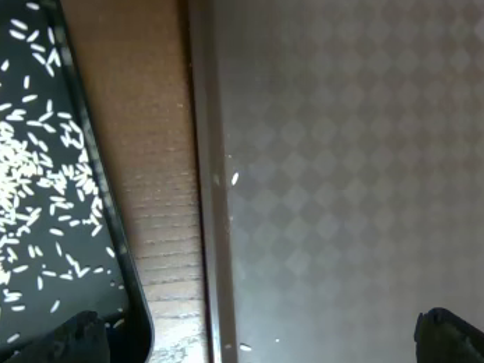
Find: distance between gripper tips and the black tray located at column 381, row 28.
approx 20.5 cm
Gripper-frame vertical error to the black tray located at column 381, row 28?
up 3.4 cm
